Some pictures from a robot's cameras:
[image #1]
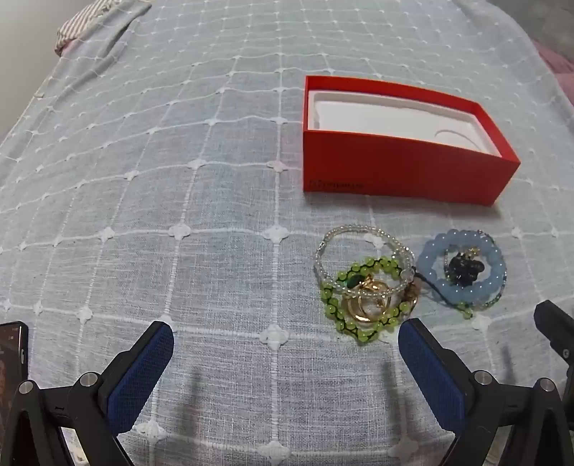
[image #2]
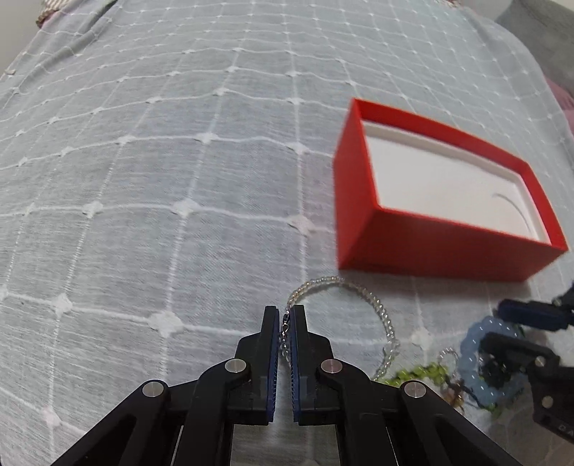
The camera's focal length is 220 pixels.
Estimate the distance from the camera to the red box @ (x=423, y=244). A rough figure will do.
Measured from the camera, the red box @ (x=423, y=244) is 12 cm away.
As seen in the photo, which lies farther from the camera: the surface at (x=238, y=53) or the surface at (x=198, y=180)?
As for the surface at (x=238, y=53) and the surface at (x=198, y=180), the farther away is the surface at (x=238, y=53).
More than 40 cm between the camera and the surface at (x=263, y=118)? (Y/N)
N
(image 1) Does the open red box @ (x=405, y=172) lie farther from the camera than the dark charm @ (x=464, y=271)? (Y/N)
Y
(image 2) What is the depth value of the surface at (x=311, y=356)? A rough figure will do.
By my estimate, the surface at (x=311, y=356) is 8 cm from the camera.
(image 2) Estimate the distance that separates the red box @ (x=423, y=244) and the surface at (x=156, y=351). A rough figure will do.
The direct distance between the red box @ (x=423, y=244) and the surface at (x=156, y=351) works out to 14 cm.
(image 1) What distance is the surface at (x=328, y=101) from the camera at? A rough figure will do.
The range from the camera to the surface at (x=328, y=101) is 20 cm.
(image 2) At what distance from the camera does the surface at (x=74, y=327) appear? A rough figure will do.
The range from the camera to the surface at (x=74, y=327) is 10 cm.
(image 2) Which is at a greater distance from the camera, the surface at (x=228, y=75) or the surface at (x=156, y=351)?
Comparing how far the surface at (x=228, y=75) and the surface at (x=156, y=351) are from the camera, the farther is the surface at (x=228, y=75).
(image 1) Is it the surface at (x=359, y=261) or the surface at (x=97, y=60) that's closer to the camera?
Between the surface at (x=359, y=261) and the surface at (x=97, y=60), the one that comes first in depth is the surface at (x=359, y=261).
